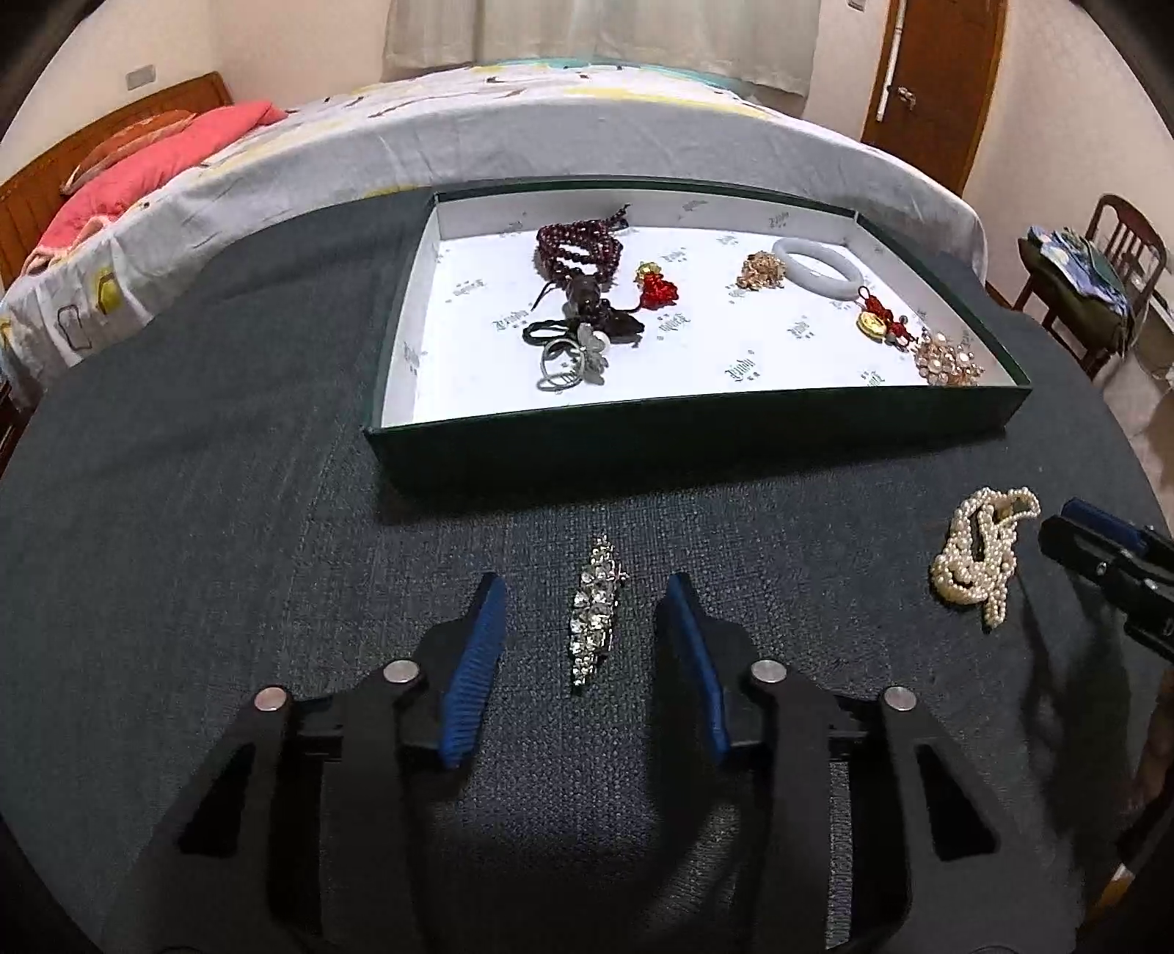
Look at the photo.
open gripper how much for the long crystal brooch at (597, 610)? 12 millimetres
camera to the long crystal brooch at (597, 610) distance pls 118 millimetres
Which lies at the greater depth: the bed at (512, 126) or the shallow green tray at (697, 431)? the bed
